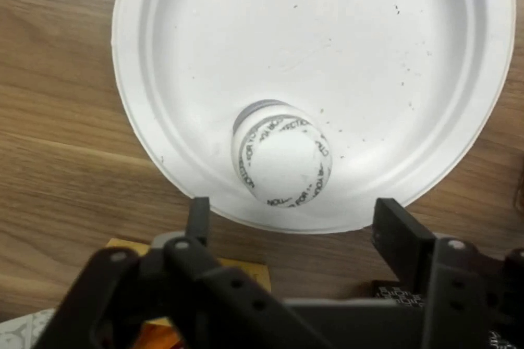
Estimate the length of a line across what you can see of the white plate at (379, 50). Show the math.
Actual span ≈ 21.3 cm
Edge pixels: (123, 103), (494, 103)
Apparent span = 494 - 123 = 371 px
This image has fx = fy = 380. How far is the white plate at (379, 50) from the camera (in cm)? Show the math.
Distance = focal length · actual span / apparent span = 380 · 21.3 / 371 = 21.8 cm
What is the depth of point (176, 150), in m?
0.234
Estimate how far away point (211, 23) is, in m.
0.229
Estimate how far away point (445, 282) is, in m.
0.094
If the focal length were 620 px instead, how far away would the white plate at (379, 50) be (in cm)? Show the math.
Distance = focal length · actual span / apparent span = 620 · 21.3 / 371 = 35.6 cm
